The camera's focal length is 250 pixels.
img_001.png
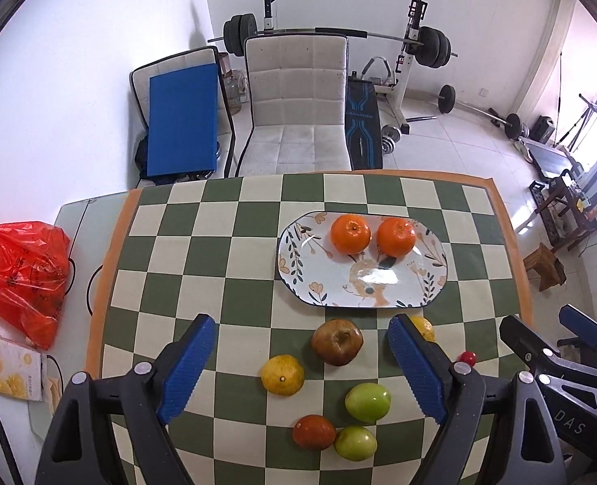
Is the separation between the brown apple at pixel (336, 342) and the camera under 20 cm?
No.
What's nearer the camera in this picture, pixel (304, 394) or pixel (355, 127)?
Pixel (304, 394).
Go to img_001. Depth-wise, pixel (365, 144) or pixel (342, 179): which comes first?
Pixel (342, 179).
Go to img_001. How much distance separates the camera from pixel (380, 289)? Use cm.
37.1 cm.
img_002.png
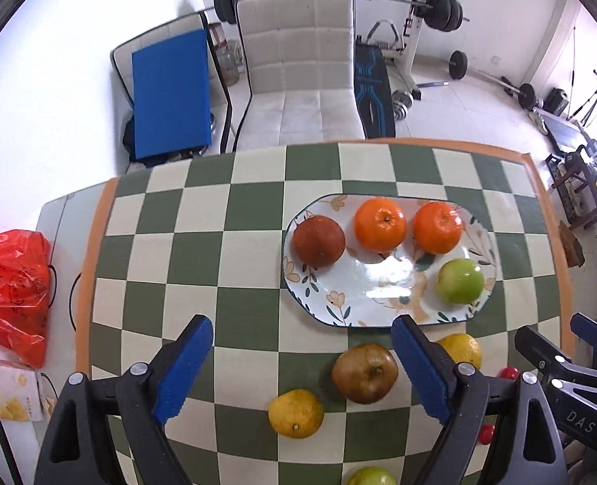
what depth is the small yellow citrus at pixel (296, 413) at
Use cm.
20.2 cm.
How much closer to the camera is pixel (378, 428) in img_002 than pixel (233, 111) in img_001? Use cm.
157.2 cm.
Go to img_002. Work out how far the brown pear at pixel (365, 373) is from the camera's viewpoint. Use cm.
20.8 cm.
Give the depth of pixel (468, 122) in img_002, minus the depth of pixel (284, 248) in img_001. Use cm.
93.5 cm.
